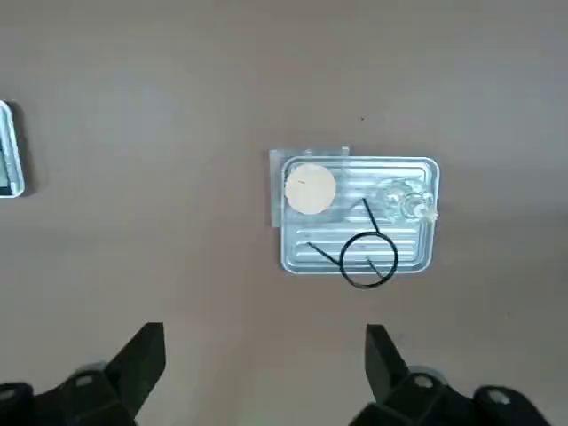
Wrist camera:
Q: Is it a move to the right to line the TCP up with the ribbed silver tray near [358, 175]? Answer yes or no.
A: yes
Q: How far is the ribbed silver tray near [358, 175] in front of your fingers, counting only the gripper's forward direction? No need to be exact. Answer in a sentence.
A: It's 17 inches.
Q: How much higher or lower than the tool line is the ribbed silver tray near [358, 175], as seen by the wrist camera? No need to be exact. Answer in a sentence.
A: Nudge it 3 inches up.
